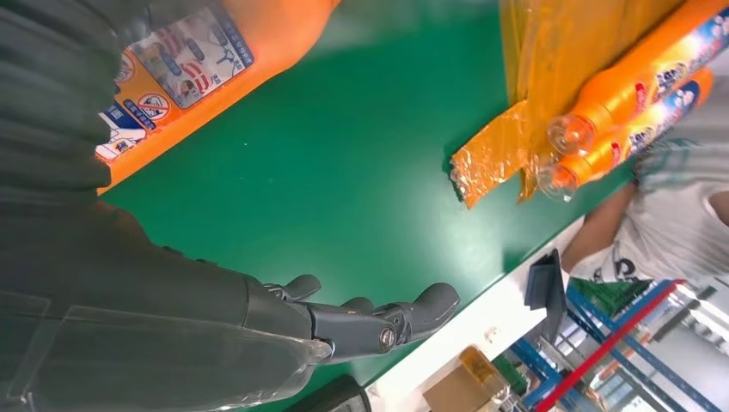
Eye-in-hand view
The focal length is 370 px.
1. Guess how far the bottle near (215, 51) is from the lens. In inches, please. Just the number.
7.9
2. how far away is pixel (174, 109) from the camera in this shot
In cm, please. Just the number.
21.4
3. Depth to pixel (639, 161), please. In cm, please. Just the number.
78.9
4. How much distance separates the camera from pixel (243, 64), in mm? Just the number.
215
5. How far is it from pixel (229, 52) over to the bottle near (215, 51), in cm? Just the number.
0.8
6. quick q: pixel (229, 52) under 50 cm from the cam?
Yes
